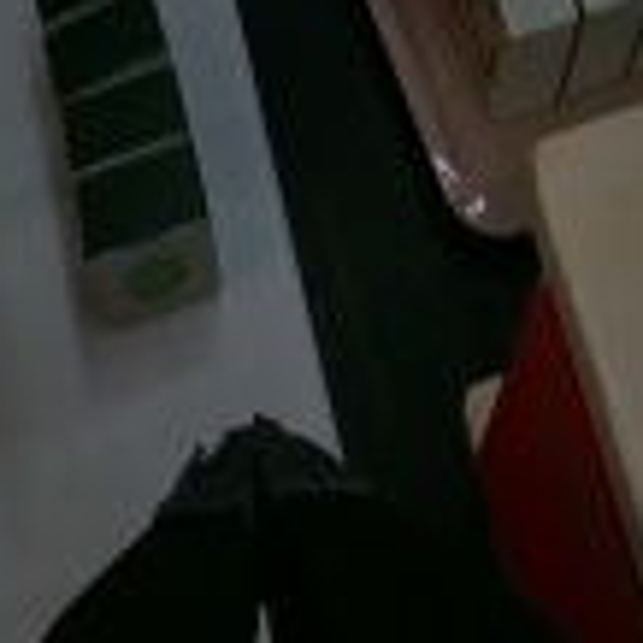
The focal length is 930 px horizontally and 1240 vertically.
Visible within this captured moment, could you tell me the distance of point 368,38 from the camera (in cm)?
33.8

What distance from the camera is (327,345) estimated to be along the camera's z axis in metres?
0.298

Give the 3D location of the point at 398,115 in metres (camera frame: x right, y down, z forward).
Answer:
(0.025, -0.053, 0.327)

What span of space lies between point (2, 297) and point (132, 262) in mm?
61

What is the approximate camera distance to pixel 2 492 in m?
0.281

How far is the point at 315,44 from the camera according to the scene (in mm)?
339

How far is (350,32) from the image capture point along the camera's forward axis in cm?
34.0

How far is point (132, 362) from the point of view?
11.60 inches

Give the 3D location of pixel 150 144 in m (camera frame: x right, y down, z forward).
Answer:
(-0.051, -0.040, 0.276)

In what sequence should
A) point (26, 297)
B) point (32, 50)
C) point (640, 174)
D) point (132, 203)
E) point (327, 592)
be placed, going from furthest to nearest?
1. point (32, 50)
2. point (26, 297)
3. point (132, 203)
4. point (640, 174)
5. point (327, 592)

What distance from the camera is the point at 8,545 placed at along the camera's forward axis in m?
0.275

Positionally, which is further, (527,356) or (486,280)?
(486,280)

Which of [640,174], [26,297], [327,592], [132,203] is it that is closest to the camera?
[327,592]

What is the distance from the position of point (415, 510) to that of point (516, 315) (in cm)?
5.8

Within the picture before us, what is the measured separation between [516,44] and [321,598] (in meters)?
0.220

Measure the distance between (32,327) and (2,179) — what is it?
47 mm

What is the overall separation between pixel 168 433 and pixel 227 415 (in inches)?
0.74

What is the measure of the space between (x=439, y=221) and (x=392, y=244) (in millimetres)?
17

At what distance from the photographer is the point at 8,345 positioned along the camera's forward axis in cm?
29.8

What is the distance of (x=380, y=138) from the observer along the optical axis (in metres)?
0.324

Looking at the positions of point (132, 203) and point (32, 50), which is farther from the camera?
point (32, 50)

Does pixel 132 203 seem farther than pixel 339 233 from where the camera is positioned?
No

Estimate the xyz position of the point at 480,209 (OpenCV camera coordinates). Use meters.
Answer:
(0.049, -0.026, 0.302)
